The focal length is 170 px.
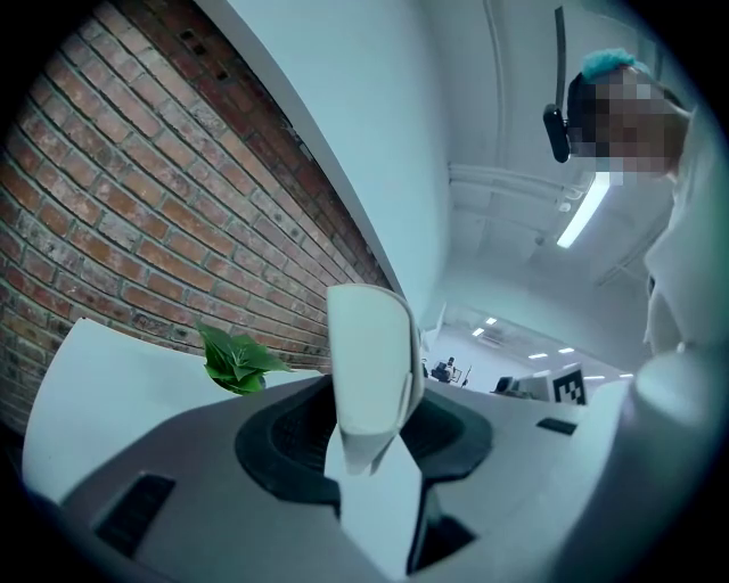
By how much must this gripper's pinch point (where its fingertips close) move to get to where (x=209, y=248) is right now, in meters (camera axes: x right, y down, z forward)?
(-0.439, -0.170, 0.266)

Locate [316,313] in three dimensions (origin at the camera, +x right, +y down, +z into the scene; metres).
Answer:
(-0.238, 0.113, 0.827)

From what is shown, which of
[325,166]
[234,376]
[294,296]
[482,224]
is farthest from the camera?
[482,224]

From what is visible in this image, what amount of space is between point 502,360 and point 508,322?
345.5 cm

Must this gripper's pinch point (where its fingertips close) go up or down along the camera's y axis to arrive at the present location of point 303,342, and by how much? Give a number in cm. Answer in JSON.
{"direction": "down", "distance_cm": 20.3}

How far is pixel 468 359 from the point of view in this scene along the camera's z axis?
487.2 centimetres

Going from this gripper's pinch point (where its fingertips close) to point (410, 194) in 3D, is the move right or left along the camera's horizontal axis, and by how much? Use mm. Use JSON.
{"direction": "right", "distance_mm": 272}

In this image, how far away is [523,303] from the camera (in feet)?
7.39

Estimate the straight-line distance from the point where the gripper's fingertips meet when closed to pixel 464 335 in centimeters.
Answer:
629.0

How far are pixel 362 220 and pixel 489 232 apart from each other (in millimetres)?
2749

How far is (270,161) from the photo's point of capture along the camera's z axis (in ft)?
1.38

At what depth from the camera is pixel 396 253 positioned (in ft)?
3.42

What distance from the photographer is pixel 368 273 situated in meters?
1.10

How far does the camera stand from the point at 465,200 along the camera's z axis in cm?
201.9

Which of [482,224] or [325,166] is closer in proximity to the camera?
[325,166]

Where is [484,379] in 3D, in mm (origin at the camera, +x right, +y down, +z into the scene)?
(3798, 2820, 4446)

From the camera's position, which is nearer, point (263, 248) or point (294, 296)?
point (263, 248)

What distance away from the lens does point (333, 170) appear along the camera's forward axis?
20.46 inches

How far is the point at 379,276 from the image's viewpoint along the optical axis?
1244 mm

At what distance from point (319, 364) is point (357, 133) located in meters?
1.15

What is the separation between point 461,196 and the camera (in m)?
1.98

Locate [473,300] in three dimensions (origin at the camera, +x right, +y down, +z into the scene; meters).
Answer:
(1.824, 0.156, 2.610)

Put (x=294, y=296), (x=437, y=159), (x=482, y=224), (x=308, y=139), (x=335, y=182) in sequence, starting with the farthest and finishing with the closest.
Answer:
(x=482, y=224)
(x=437, y=159)
(x=294, y=296)
(x=335, y=182)
(x=308, y=139)

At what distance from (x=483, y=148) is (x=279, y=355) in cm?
248.1

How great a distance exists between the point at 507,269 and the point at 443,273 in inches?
46.40

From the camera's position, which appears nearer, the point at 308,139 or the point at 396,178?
the point at 308,139

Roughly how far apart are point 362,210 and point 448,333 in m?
5.83
